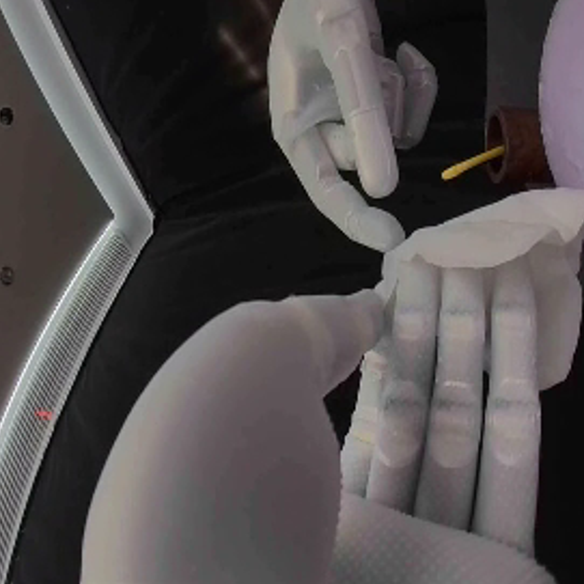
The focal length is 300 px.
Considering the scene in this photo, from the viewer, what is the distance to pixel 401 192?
0.927 metres

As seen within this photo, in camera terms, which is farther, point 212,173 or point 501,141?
point 212,173

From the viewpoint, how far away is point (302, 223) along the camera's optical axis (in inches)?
42.70

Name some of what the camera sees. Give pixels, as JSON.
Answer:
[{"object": "yellow scissors handle", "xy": [475, 162]}, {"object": "white sheet face mask", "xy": [507, 235]}]

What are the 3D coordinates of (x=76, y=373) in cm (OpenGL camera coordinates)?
(-101.8, -26.4, -113.6)

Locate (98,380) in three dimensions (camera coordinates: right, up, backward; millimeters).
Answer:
(-837, -270, -1069)

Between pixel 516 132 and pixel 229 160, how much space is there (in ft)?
3.935

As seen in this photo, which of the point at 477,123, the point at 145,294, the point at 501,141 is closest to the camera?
the point at 501,141

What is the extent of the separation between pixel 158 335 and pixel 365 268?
2.552ft

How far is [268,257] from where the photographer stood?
41.12 inches

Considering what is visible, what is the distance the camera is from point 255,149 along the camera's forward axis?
1.224 meters

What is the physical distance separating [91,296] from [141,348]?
458 mm

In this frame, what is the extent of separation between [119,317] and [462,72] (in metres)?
1.592

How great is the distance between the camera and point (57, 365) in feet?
3.477

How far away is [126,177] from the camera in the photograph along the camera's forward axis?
1.424 m

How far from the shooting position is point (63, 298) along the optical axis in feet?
3.680

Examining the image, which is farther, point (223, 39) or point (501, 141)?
point (223, 39)

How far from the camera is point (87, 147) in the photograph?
1223mm
